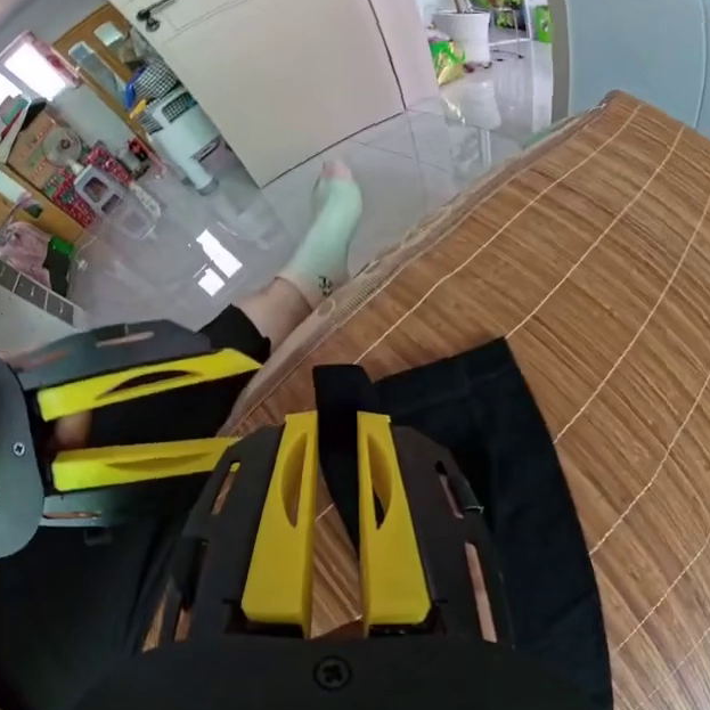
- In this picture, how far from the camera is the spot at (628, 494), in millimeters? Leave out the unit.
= 164
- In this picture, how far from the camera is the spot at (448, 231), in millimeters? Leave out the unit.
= 308
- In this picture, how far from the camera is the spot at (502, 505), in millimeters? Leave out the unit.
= 189
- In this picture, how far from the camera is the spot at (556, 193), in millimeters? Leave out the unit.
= 292
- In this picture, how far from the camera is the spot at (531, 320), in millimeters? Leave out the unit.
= 243
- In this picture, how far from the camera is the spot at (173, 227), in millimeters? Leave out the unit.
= 1944
